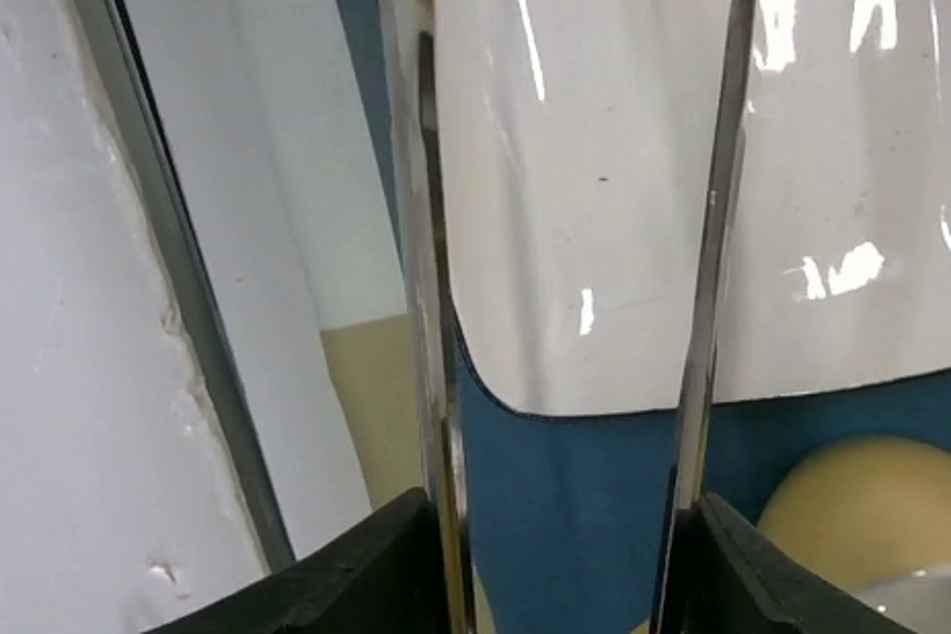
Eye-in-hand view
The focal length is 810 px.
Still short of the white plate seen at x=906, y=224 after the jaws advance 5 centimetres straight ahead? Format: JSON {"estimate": true}
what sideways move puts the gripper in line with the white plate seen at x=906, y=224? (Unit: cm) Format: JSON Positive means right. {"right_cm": 8.4}
